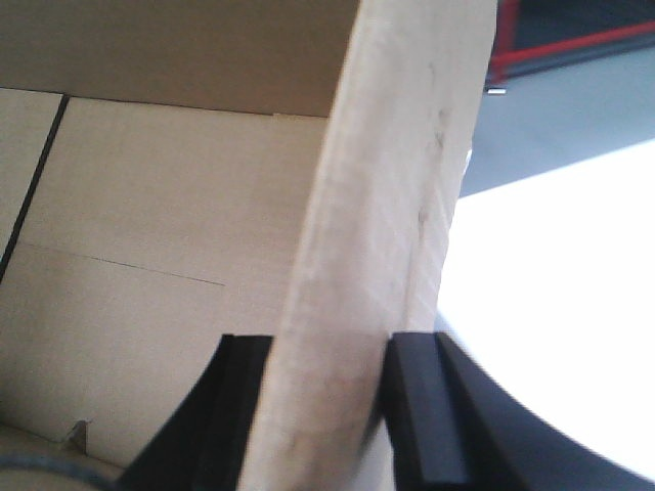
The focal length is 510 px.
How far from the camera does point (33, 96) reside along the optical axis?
0.41 metres

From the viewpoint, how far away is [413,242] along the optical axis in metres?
0.14

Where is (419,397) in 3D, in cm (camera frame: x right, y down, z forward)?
(1.6, 2.9, 8.7)

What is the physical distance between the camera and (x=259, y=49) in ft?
0.93

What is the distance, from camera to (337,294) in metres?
0.08

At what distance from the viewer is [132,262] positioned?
1.159 ft

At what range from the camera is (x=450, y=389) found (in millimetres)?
89

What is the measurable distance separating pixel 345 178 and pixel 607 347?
60.0 cm

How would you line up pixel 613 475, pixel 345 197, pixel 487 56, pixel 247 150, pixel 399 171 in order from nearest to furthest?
pixel 613 475
pixel 345 197
pixel 399 171
pixel 487 56
pixel 247 150

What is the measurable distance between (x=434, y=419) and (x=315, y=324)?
2.6cm

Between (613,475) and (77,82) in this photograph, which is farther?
(77,82)

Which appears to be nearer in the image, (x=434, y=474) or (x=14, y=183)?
(x=434, y=474)

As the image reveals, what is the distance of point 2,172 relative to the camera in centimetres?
41.1

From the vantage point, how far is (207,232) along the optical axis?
34.7 centimetres

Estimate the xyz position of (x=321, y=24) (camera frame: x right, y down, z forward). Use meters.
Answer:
(-0.003, -0.104, 0.256)

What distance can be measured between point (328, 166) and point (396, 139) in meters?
0.03

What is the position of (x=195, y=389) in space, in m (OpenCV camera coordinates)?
(-0.024, 0.030, 0.093)

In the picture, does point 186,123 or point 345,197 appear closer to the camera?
point 345,197

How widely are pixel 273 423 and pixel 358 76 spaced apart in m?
0.06

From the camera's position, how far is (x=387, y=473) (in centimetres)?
14.7

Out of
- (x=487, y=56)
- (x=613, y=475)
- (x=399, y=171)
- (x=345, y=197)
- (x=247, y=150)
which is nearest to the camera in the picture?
(x=613, y=475)

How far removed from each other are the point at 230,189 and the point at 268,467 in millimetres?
297

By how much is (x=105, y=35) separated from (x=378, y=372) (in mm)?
291
